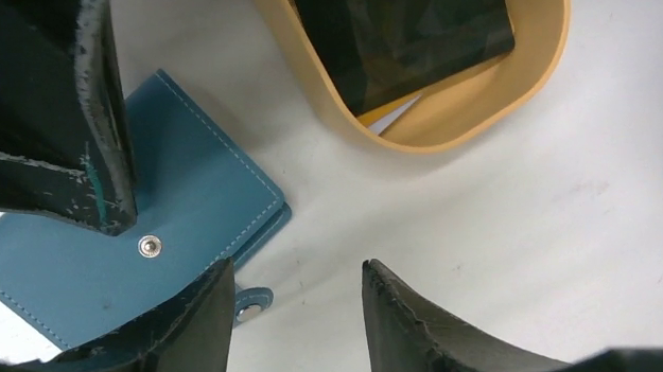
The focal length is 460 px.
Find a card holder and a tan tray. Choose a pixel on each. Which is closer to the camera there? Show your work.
Card holder: at (77, 278), depth ≈ 17.4 cm
Tan tray: at (465, 103), depth ≈ 20.1 cm
Comparison: 17.4 < 20.1
Closer to the camera: card holder
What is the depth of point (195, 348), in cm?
9.4
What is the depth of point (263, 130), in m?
0.197
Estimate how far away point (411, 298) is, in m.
0.108
